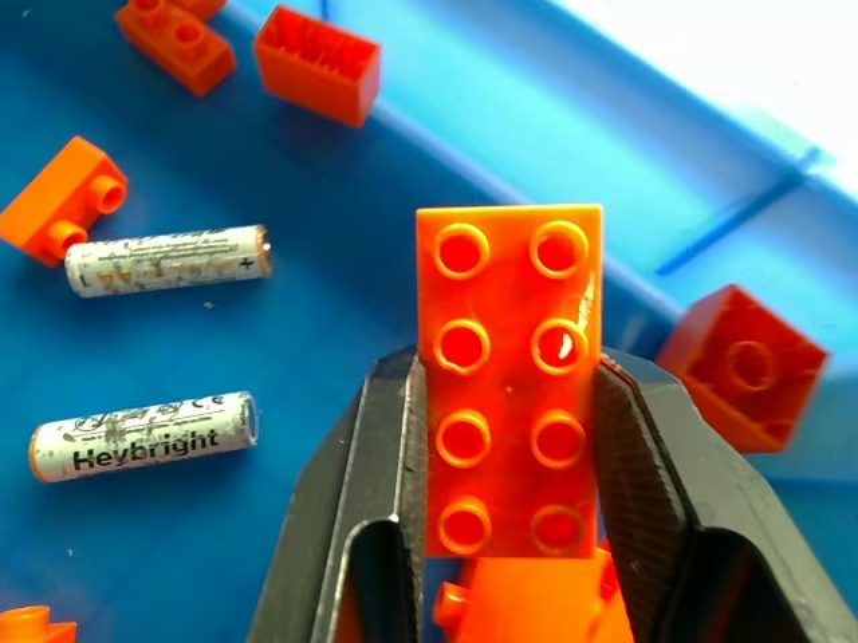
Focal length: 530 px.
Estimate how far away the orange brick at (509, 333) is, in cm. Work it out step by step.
Real span: about 5.9 cm
Edges: (509, 208), (509, 556)
Span in pixels = 556 - 208 = 348 px
Depth = focal length * real span / span in pixels = 530 * 5.9 / 348 = 9.0 cm
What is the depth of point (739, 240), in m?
0.154
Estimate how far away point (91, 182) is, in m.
0.133
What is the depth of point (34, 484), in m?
0.124
